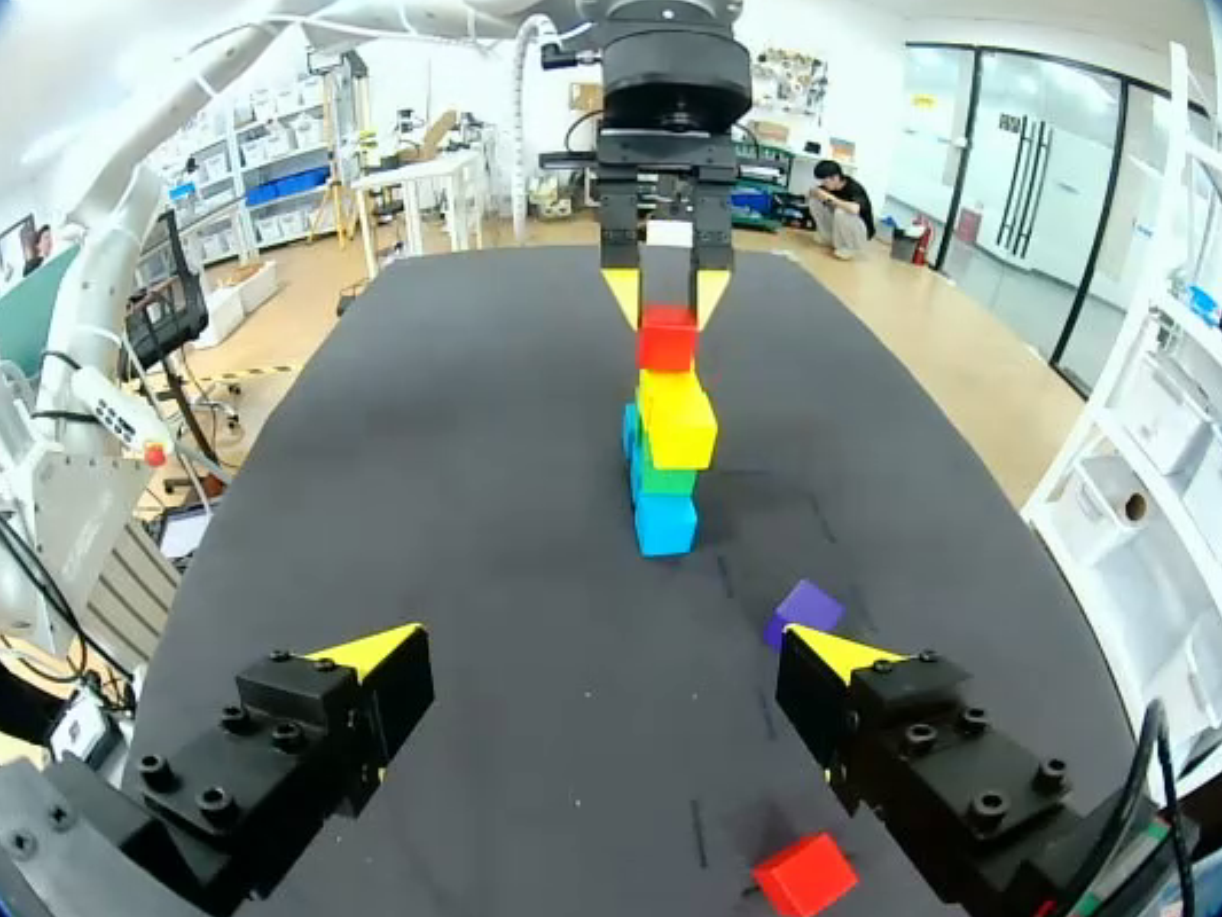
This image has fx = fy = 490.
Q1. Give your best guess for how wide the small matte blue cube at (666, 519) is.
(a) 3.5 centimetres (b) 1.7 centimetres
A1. (a) 3.5 centimetres

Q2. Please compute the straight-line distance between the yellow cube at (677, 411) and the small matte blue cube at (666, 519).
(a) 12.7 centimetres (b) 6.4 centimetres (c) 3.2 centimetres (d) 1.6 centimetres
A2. (b) 6.4 centimetres

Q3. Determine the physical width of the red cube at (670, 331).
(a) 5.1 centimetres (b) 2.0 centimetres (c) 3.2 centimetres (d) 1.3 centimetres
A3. (c) 3.2 centimetres

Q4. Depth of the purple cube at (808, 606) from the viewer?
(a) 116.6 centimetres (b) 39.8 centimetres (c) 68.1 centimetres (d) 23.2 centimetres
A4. (d) 23.2 centimetres

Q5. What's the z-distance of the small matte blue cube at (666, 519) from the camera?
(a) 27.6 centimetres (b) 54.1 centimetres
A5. (a) 27.6 centimetres

